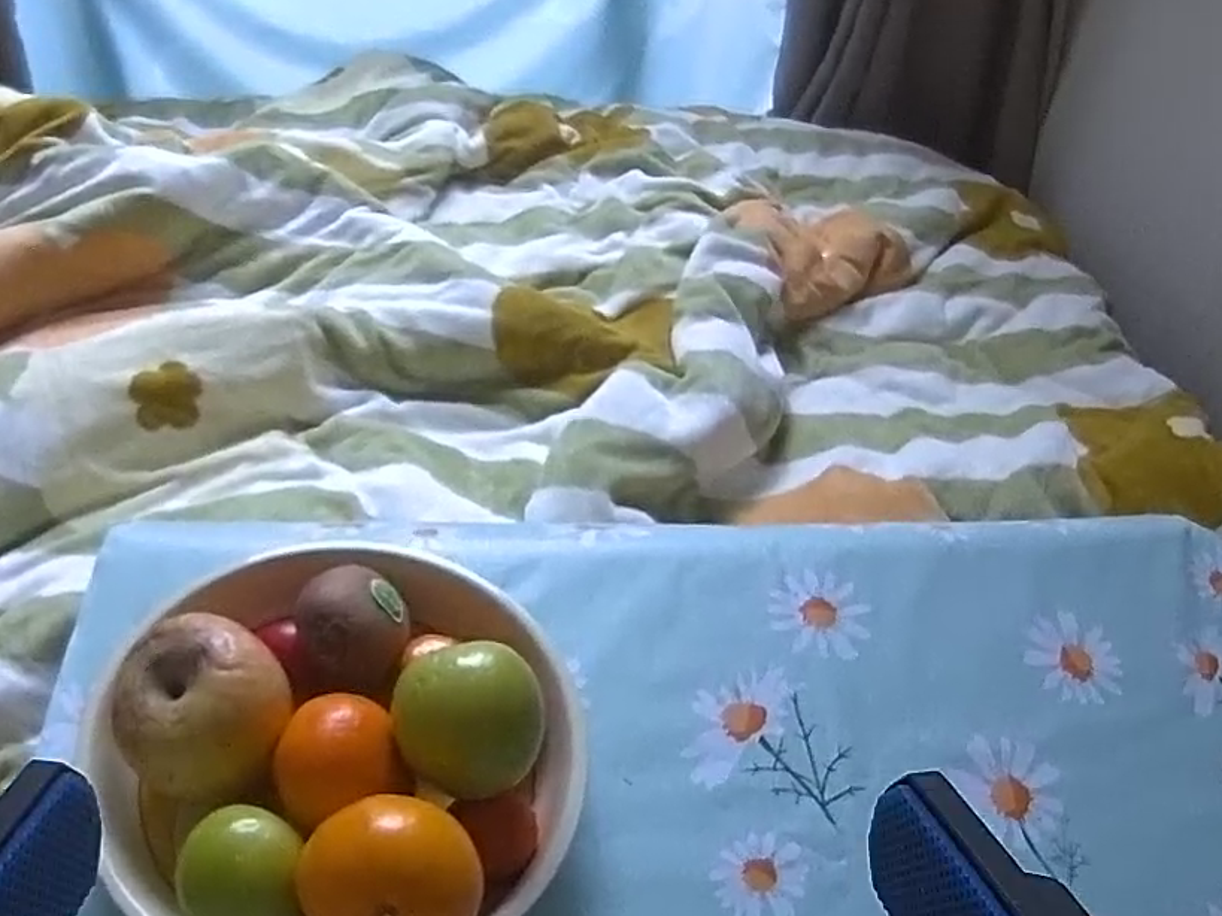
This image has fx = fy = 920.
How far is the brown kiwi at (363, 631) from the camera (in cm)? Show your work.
Real size: about 4.5 cm
Endpoints: (299, 628), (413, 635)
Apparent size = sqrt((413 - 299)^2 + (635 - 628)^2) = 114 px
Depth = focal length * real size / apparent size = 920 * 4.5 / 114 = 36.3 cm
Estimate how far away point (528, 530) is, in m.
0.471
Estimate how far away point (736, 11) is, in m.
1.397
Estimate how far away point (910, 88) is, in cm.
131.9
